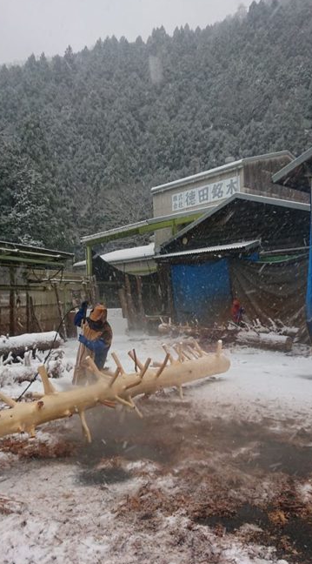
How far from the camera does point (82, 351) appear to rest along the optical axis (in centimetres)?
664

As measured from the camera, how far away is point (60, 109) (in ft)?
220

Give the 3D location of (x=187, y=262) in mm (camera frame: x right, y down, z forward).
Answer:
(1251, -781, 15232)

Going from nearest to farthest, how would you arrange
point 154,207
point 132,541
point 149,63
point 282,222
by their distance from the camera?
point 132,541 < point 282,222 < point 154,207 < point 149,63

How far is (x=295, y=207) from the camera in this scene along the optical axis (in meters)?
12.1

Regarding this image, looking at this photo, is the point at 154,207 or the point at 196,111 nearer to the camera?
the point at 154,207

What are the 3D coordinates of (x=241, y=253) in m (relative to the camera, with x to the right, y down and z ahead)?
(2.93, -0.97, 13.11)

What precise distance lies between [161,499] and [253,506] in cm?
72

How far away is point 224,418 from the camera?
5181 millimetres

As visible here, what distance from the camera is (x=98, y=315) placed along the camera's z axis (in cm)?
628

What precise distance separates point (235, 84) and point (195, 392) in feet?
229

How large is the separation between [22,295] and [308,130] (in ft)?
153

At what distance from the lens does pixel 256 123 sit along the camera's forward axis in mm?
53785

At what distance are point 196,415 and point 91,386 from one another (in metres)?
1.61

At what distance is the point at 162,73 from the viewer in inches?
2952

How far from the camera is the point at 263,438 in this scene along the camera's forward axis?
4.40m

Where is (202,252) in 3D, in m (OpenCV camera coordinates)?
(1.69, -1.06, 13.94)

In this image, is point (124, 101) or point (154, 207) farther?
point (124, 101)

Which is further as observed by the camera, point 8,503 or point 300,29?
point 300,29

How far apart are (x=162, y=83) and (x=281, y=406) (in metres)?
77.7

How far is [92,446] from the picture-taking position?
14.2 ft

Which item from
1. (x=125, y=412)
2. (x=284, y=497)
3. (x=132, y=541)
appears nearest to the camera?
(x=132, y=541)

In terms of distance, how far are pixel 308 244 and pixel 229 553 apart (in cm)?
1125
